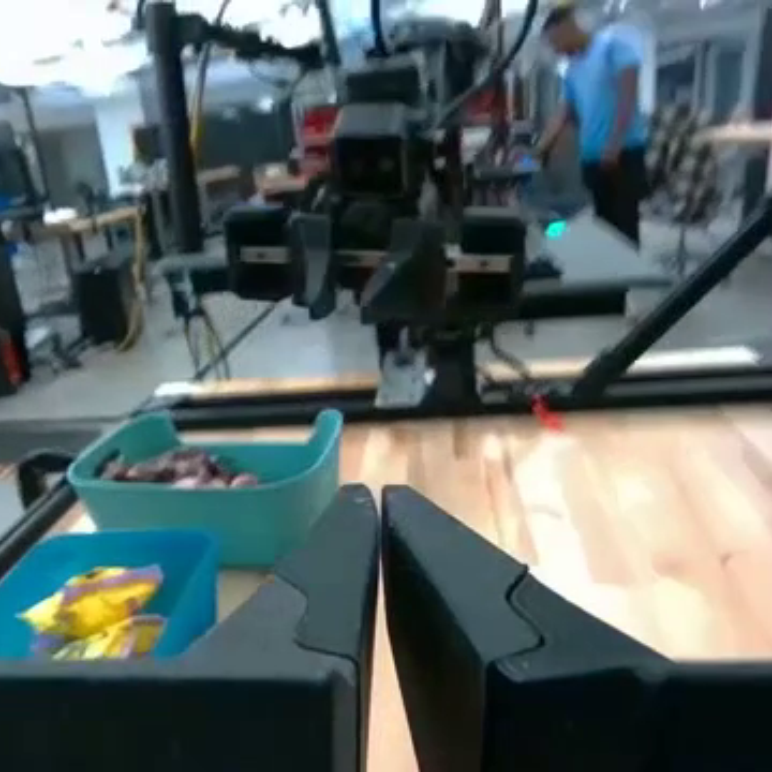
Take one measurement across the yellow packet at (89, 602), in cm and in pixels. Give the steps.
True size ≈ 7.8 cm
Edge pixels: (34, 630), (159, 568)
Size in the image = sqrt((159 - 34)^2 + (630 - 568)^2) = 140 px
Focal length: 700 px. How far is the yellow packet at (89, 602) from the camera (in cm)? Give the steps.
Depth = focal length * true size / size in the image = 700 * 7.8 / 140 = 39.0 cm
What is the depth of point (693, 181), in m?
3.654
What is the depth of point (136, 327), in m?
4.787
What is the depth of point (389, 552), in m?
0.088
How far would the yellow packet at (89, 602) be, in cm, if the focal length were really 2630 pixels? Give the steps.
Depth = focal length * true size / size in the image = 2630 * 7.8 / 140 = 146.5 cm
